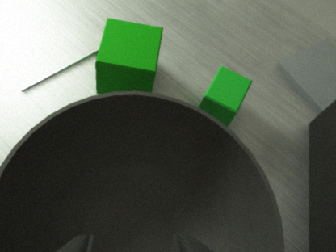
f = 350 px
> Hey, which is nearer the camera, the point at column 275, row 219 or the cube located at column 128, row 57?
In the depth comparison of the point at column 275, row 219 and the cube located at column 128, row 57, the closer one is the point at column 275, row 219.
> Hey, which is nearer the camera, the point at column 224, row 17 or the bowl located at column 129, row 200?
In the depth comparison of the point at column 224, row 17 and the bowl located at column 129, row 200, the closer one is the bowl located at column 129, row 200.
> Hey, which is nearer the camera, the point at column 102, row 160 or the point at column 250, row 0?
In the depth comparison of the point at column 102, row 160 and the point at column 250, row 0, the closer one is the point at column 102, row 160.
